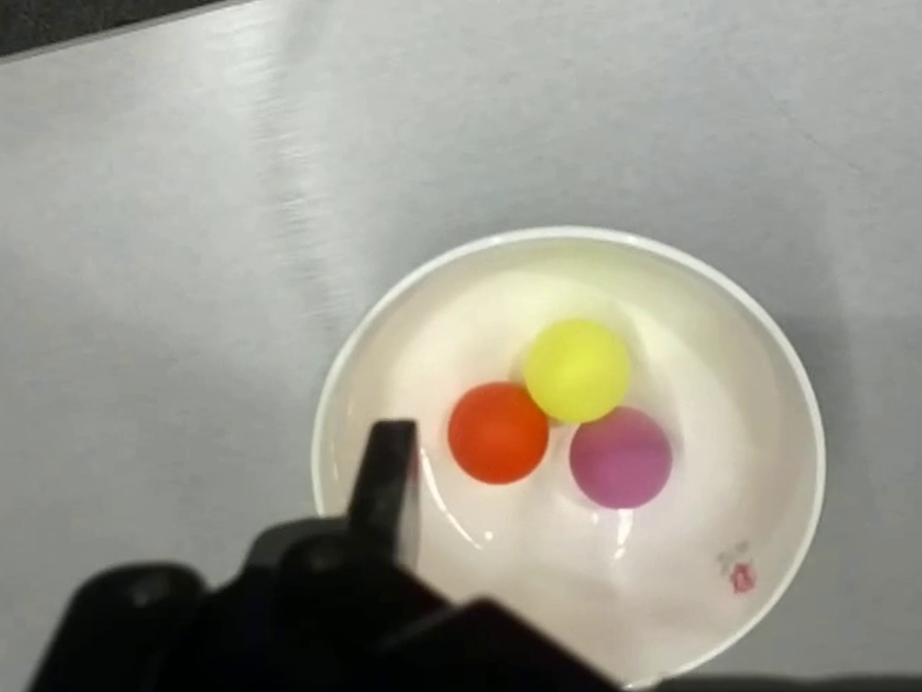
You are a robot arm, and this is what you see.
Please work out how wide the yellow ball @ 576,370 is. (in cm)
Approximately 4.0 cm.

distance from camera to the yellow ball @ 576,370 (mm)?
It's about 365 mm away.

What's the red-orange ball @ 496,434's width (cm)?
3.8 cm wide.

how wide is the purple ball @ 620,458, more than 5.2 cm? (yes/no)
no

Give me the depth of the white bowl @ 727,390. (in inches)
Looks like 15.0 in.

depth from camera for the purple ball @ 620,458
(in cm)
37.1 cm, roughly.

